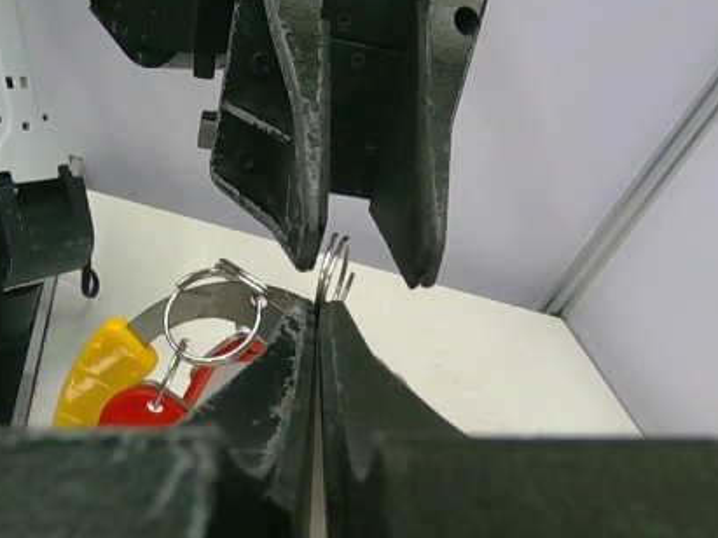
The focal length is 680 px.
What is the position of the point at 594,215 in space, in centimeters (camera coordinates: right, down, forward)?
(34.2, -7.8, 100.1)

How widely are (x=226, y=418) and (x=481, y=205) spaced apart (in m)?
0.89

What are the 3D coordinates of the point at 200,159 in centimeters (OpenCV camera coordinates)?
(-19.1, -13.1, 80.5)

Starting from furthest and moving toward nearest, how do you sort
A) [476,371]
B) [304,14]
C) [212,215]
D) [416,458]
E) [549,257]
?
[549,257] > [212,215] > [476,371] > [304,14] > [416,458]

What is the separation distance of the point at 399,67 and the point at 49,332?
44.9cm

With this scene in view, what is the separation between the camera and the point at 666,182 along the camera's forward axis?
3.115ft

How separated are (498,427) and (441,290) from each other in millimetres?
231

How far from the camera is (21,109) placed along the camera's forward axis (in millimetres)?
434

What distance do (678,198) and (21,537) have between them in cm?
100.5

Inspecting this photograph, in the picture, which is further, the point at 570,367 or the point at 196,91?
the point at 570,367

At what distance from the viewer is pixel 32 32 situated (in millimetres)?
675

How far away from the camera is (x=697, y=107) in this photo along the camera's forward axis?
91.2cm

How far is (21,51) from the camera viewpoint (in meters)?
0.43

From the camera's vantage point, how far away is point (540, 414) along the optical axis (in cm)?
79.5

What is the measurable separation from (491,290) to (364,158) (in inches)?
33.42

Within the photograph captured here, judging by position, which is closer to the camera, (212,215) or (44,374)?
(44,374)

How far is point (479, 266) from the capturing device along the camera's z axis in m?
1.01

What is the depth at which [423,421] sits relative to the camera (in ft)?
0.28

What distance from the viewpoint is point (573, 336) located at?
3.385 feet

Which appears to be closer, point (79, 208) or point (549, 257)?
point (79, 208)

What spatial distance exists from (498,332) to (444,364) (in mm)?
149

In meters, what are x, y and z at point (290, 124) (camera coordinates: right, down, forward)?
(-0.020, -0.043, 0.199)

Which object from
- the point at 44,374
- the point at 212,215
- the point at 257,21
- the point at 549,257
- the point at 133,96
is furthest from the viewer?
the point at 549,257
